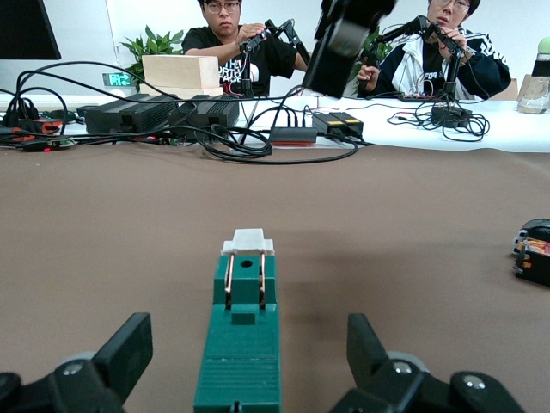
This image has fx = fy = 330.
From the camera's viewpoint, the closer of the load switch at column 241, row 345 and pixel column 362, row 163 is the load switch at column 241, row 345.
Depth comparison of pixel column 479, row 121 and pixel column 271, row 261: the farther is pixel column 479, row 121.
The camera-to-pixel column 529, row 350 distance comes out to 224 millimetres.
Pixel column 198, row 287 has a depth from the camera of 280 millimetres.
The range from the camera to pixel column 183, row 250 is 328 millimetres.
